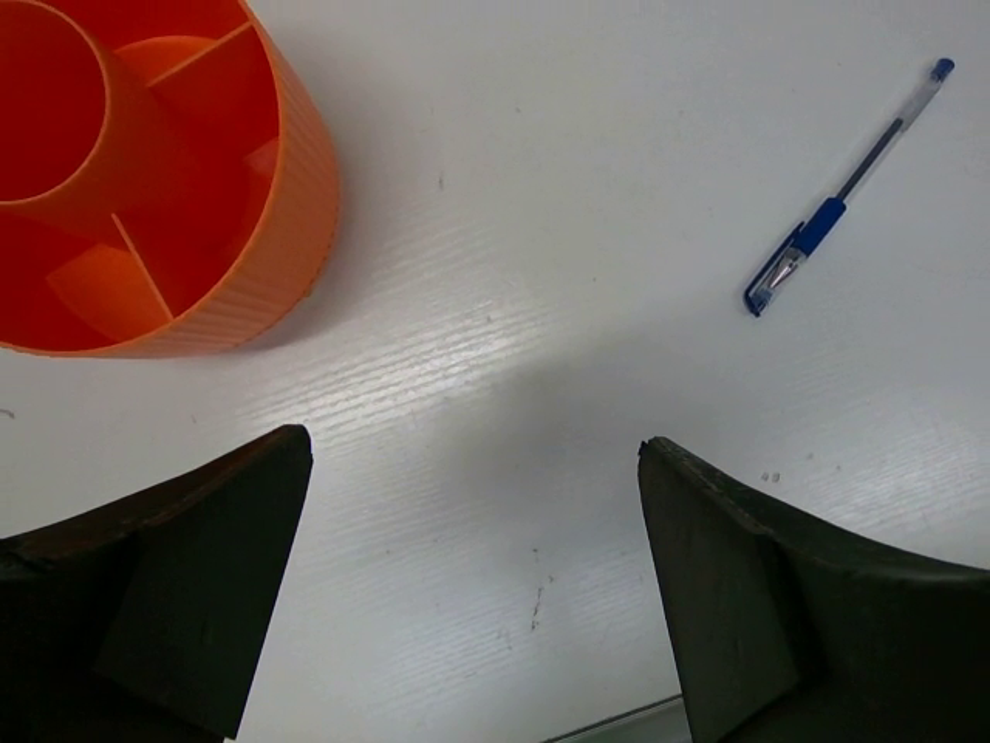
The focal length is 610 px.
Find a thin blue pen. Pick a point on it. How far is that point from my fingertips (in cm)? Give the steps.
Where the fingertips would meet: pixel (470, 445), depth ≈ 14.9 cm
Thin blue pen: pixel (809, 232), depth ≈ 28.1 cm
Forward = object depth - fingertip depth = 28.1 - 14.9 = 13.2 cm
Right of the fingertips ≈ 15.3 cm
Down from the fingertips ≈ -8.4 cm
Distance = √(forward² + right² + down²) = √(13.2² + 15.3² + (-8.4)²) = 21.9 cm
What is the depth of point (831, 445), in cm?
28.7
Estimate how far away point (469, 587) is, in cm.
29.2
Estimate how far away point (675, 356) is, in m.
0.289
